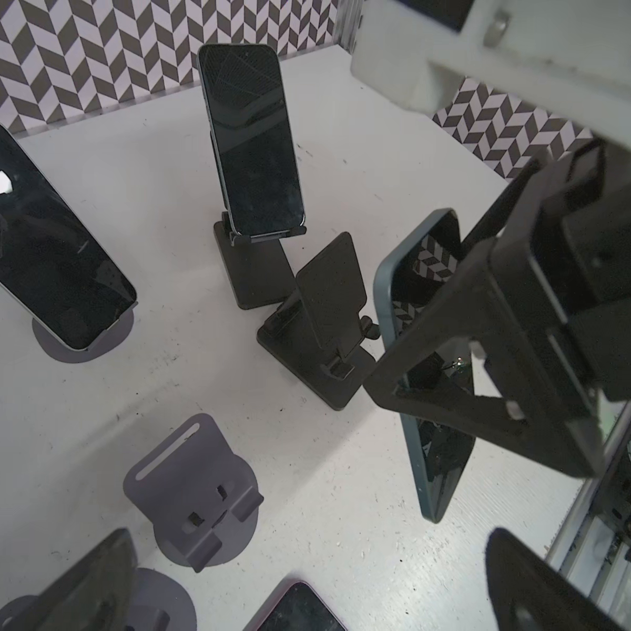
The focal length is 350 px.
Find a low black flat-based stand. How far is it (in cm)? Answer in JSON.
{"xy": [256, 264], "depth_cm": 40.4}
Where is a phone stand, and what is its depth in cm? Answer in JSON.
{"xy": [196, 494], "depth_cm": 22.7}
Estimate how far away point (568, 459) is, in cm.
10.0
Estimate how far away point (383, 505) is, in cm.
31.6
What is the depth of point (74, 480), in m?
0.284
